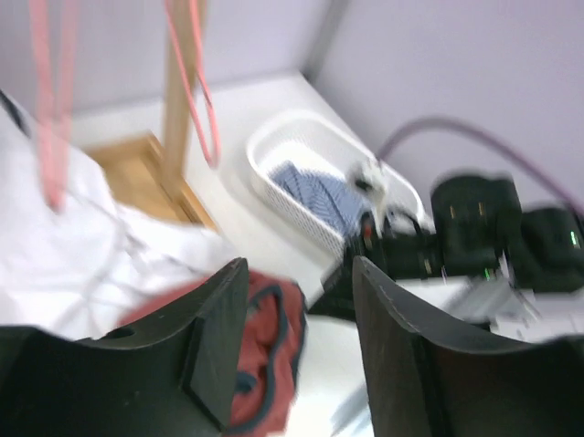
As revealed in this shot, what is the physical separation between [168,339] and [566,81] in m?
0.765

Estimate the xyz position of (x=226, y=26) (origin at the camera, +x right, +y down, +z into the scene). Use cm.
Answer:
(-13.8, -40.3, 74.4)

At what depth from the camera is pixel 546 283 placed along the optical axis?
27.3cm

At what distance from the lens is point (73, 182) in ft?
1.660

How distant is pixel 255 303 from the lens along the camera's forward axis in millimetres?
470

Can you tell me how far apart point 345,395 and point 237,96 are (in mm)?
684

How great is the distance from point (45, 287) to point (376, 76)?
81.0 cm

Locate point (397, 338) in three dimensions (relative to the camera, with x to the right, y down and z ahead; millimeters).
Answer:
(23, 27, 78)

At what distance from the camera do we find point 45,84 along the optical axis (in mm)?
617

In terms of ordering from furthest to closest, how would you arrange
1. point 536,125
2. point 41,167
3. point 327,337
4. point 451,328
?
point 536,125 > point 327,337 > point 41,167 > point 451,328

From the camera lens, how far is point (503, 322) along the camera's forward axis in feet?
1.724

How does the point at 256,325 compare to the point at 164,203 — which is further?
the point at 164,203

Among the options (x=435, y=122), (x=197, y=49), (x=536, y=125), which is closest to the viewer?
(x=197, y=49)

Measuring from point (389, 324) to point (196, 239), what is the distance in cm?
51.1

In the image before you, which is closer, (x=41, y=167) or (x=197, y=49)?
(x=197, y=49)

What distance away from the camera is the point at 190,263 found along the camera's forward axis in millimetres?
561

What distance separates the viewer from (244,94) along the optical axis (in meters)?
0.873

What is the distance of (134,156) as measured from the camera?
0.662m

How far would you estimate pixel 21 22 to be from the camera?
0.529m

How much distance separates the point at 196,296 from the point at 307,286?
1.832ft

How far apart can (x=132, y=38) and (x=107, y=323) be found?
19.71 inches

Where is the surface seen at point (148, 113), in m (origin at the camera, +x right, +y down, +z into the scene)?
(-0.300, -0.219, 0.746)

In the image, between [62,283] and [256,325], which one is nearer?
[62,283]
